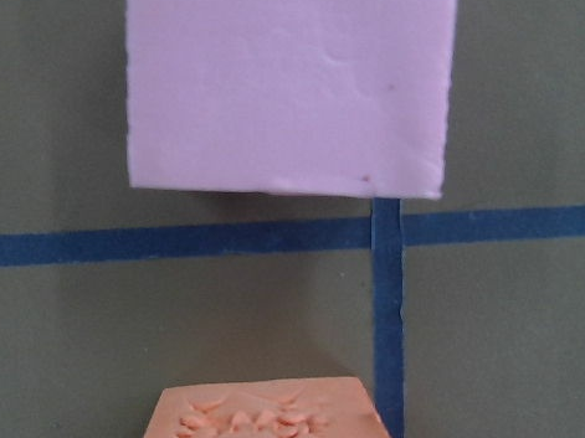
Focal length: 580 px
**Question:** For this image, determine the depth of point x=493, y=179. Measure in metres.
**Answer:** approx. 0.180m

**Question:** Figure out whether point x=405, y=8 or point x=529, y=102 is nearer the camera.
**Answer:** point x=405, y=8

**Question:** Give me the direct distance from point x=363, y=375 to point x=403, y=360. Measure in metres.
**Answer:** approx. 0.013m

